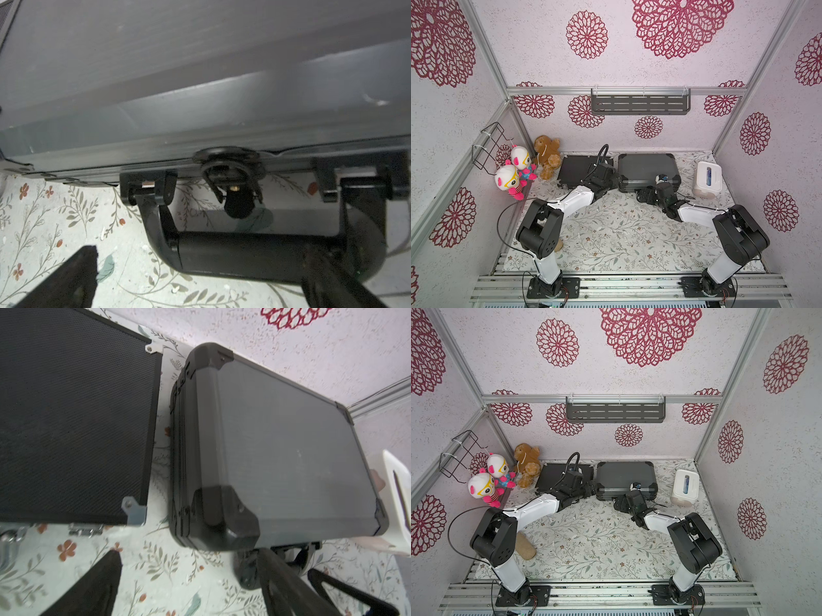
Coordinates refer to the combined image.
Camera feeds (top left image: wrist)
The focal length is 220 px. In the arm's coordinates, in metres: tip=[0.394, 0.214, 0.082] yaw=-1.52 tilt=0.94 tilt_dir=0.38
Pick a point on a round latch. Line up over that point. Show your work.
Round latch: at (232, 177)
Going straight down, the gripper lands at: (231, 253)
Offset right in the image ~ 0.013 m
Offset up in the image ~ 0.033 m
Image right, in the arm's axes = (cos(yaw), sin(yaw)) = (cos(-1.52), sin(-1.52)) = (0.051, -0.999)
Image up, in the arm's axes = (-sin(yaw), cos(yaw)) = (0.999, 0.051)
Move = offset right * image right + offset up * image up = 0.013 * (0.051, -0.999) + 0.033 * (0.999, 0.051) = (0.034, -0.011) m
New position = tip + move = (0.394, 0.214) + (0.034, -0.011) = (0.428, 0.203) m
Length of the move = sqrt(0.034**2 + (-0.011)**2) = 0.036 m
Lined up already (within 0.02 m)? 0.036 >= 0.02, so no
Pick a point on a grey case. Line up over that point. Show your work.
Grey case: at (228, 45)
Going straight down, the gripper lands at: (231, 253)
Offset right in the image ~ 0.027 m
Offset up in the image ~ 0.069 m
Image right, in the arm's axes = (cos(yaw), sin(yaw)) = (cos(-1.52), sin(-1.52)) = (0.051, -0.999)
Image up, in the arm's axes = (-sin(yaw), cos(yaw)) = (0.999, 0.051)
Move = offset right * image right + offset up * image up = 0.027 * (0.051, -0.999) + 0.069 * (0.999, 0.051) = (0.070, -0.023) m
New position = tip + move = (0.394, 0.214) + (0.070, -0.023) = (0.464, 0.191) m
Length of the move = sqrt(0.070**2 + (-0.023)**2) = 0.074 m
Lined up already (within 0.02 m)? 0.074 >= 0.02, so no
